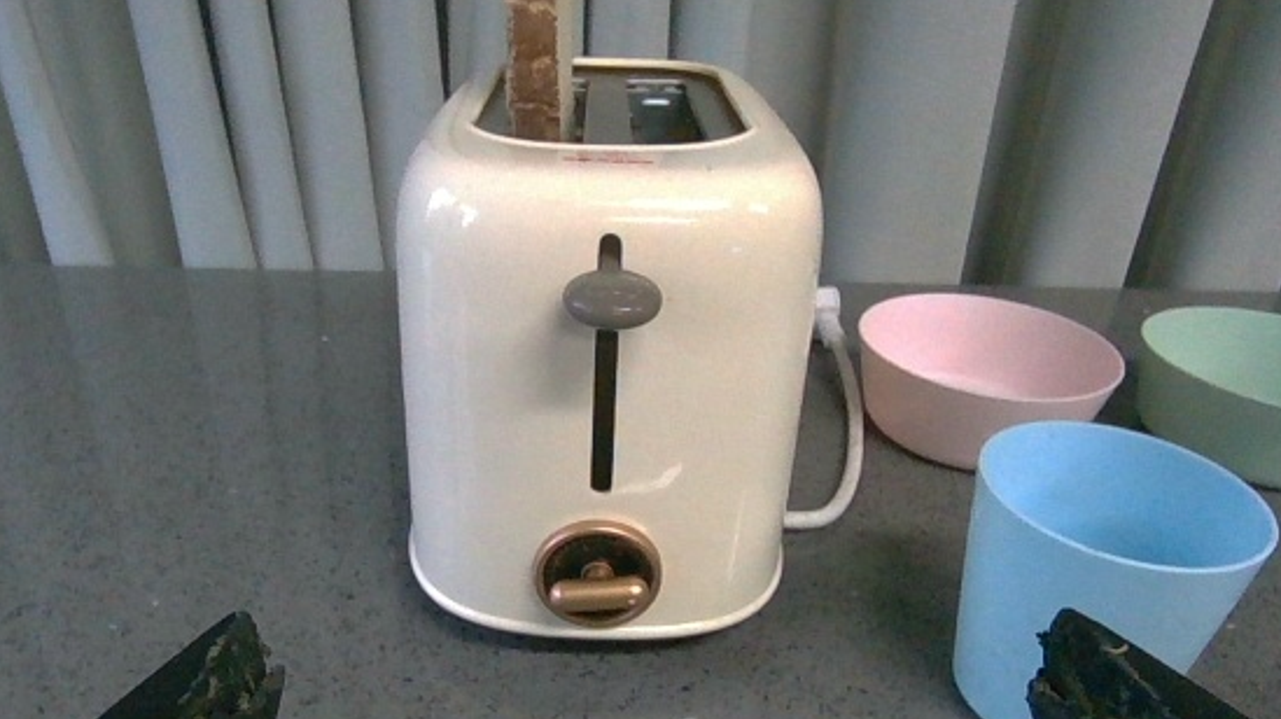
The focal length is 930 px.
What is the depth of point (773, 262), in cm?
24.6
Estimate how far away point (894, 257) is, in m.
0.626
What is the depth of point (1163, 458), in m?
0.284
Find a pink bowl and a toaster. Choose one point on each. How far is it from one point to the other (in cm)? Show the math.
Pink bowl: at (920, 391), depth: about 40.1 cm
Toaster: at (610, 285), depth: about 22.6 cm
Difference across the image: about 14.6 cm
Depth difference = 40.1 - 22.6 = 17.5 cm
Total distance = sqrt(difference across the image^2 + depth difference^2) = sqrt(14.6^2 + 17.5^2) = 22.8 cm
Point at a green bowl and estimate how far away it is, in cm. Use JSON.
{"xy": [1200, 346], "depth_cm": 47.7}
